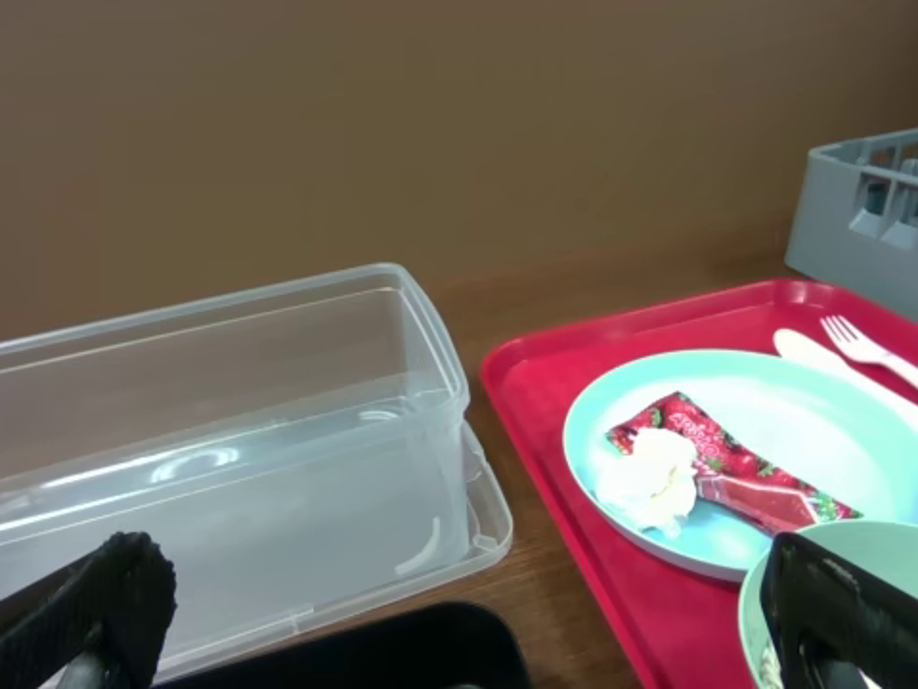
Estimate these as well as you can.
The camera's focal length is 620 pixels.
Calling sorted(objects, key=lambda o: o.y) on pixel coordinates with y pointing down, which is first, the white fork located at x=859, y=347 or the red snack wrapper located at x=744, y=485?
A. the white fork B. the red snack wrapper
Answer:
A
If the goal is to get the pale blue plate located at x=808, y=422 farther from the photo's vertical midline, should I tap its right or left side?
A. right B. left
Answer:
B
To turn away from the white fork located at x=859, y=347, should the wrist camera pan right or left?
A. left B. right
Answer:
A
